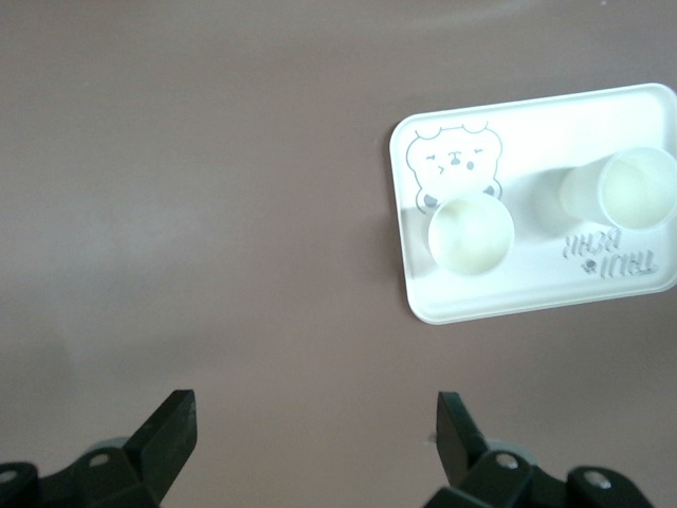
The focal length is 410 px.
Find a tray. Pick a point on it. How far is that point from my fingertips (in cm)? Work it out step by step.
Where the fingertips would meet: pixel (316, 413), depth ≈ 16.4 cm
Tray: pixel (508, 300), depth ≈ 45.1 cm
Ahead = object depth − fingertip depth = 45.1 − 16.4 = 28.7 cm
Right of the fingertips ≈ 19.4 cm
Down from the fingertips ≈ -1.7 cm
Total distance = √(ahead² + right² + down²) = √(28.7² + 19.4² + (-1.7)²) = 34.7 cm
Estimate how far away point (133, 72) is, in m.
0.41
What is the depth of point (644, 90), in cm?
42.8
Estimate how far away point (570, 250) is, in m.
0.45
